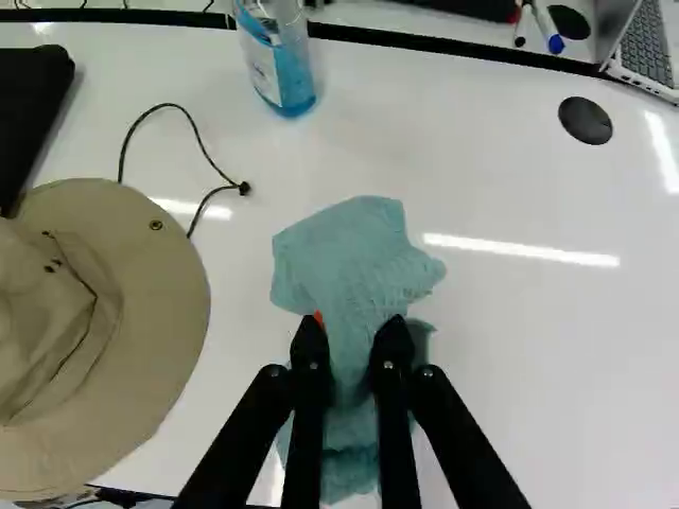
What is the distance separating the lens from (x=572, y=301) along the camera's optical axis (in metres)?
0.301

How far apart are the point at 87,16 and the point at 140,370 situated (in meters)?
0.561

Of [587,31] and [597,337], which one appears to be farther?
[587,31]

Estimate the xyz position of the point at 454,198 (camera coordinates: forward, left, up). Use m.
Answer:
(0.329, -0.138, 0.084)

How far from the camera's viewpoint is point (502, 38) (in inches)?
15.89

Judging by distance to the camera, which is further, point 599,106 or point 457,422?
point 599,106

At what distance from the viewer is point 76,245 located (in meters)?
0.261

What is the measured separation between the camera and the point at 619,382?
0.279m

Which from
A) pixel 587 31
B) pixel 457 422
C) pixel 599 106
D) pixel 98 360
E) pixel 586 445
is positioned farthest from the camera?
pixel 587 31

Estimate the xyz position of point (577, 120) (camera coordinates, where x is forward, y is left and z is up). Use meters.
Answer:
(0.373, -0.345, 0.216)

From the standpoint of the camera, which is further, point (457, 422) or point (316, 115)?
point (316, 115)

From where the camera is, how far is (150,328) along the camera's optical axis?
25.5cm

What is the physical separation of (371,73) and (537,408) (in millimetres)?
481

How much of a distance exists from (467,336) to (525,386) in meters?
0.080

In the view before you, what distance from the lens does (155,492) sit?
224 mm

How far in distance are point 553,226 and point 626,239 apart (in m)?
0.105

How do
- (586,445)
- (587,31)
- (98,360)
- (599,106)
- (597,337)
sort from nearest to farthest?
(98,360) < (586,445) < (597,337) < (599,106) < (587,31)

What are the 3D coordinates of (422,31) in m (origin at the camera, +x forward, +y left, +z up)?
(0.399, -0.118, 0.371)

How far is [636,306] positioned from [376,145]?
0.386 meters

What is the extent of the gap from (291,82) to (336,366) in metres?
0.323

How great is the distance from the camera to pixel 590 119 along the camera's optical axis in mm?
376

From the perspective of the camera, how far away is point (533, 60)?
1.324 ft

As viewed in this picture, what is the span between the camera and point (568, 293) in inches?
11.95
